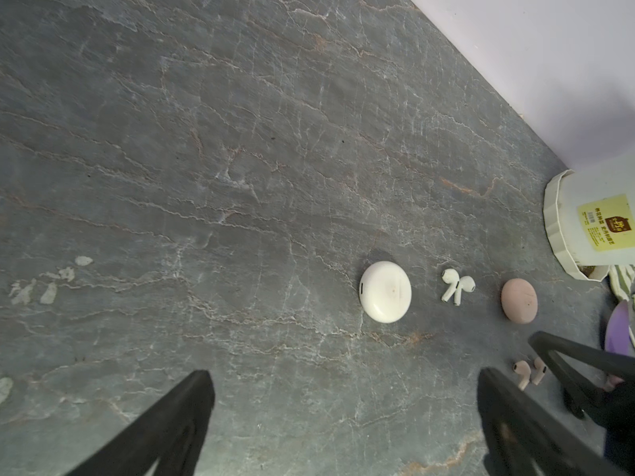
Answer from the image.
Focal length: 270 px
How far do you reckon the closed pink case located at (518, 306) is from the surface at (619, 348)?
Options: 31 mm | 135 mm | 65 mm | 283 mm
283 mm
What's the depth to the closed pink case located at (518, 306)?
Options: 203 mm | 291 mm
291 mm
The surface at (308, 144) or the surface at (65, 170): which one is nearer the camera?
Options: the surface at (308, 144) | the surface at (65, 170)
the surface at (65, 170)
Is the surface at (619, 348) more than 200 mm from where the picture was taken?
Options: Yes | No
Yes
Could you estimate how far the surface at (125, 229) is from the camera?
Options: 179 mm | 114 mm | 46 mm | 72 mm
179 mm
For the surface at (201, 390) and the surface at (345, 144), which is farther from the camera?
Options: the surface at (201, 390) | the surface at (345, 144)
the surface at (345, 144)
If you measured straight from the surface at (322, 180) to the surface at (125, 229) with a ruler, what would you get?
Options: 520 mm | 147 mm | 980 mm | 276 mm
147 mm
